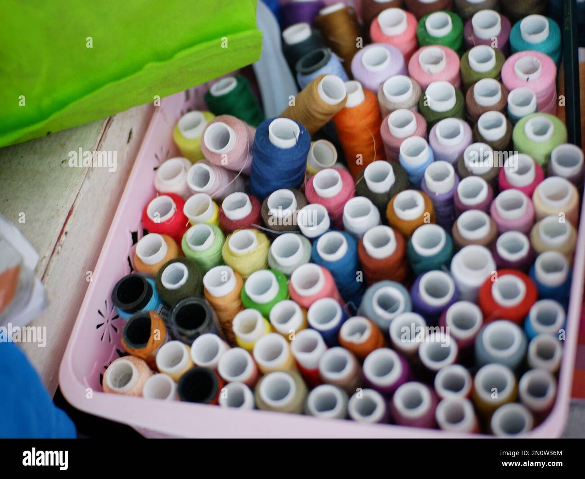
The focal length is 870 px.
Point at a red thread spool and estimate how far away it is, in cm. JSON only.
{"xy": [507, 296], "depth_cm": 37.8}
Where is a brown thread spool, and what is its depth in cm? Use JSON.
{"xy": [339, 31], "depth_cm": 49.3}
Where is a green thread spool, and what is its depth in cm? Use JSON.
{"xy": [234, 100], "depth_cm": 48.2}
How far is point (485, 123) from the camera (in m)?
0.41
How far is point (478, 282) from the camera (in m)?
0.38
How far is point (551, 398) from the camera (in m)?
0.35
